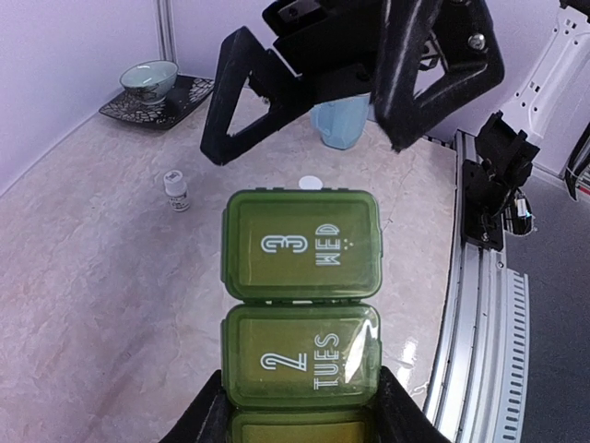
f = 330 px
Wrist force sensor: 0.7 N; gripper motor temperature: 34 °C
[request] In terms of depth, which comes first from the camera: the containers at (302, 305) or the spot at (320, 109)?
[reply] Looks like the containers at (302, 305).
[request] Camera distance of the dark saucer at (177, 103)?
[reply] Approximately 23.1 in.
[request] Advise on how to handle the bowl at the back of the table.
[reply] Grip it gently by the rim and keep it level, as it may be breakable.
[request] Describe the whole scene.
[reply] A gripper is near a green pill organizer with compartments marked by days of the week, above a pale, marbled tabletop. A small white-capped bottle, a light blue vessel and a bowl on a dark patterned plate sit further back. Another dark robotic gripper reaches in from the top, and a metal rail runs along the right side of the table.
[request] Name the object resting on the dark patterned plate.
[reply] A small bowl.
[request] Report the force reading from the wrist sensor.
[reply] The wrist force sensor reads 0.7 N.
